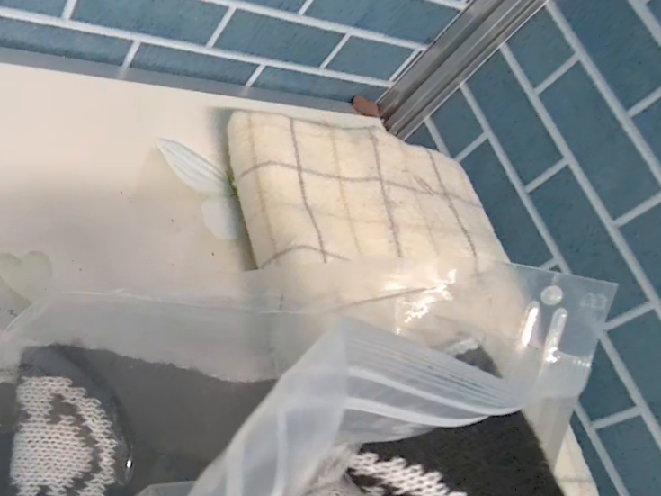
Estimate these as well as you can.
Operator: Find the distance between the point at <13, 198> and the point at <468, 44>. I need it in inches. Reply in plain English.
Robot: 16.4 inches or so.
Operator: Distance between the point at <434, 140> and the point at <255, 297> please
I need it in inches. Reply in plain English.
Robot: Estimated: 12.7 inches.
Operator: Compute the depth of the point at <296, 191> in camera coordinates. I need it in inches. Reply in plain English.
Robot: Looks like 16.7 inches.
